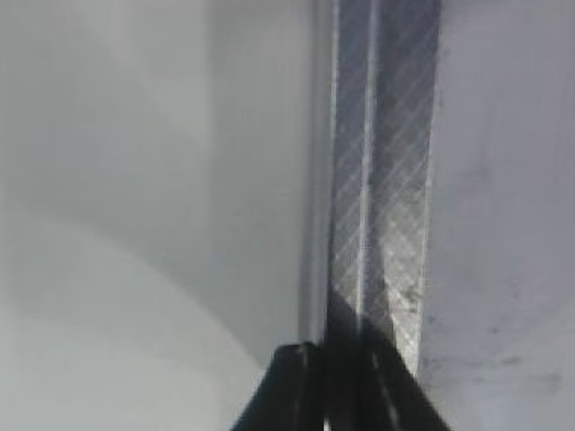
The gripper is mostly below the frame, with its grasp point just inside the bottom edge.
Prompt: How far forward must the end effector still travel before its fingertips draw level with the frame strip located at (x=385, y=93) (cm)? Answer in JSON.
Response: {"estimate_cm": 0.7}

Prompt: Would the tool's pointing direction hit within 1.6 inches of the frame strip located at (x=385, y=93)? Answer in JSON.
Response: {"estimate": false}

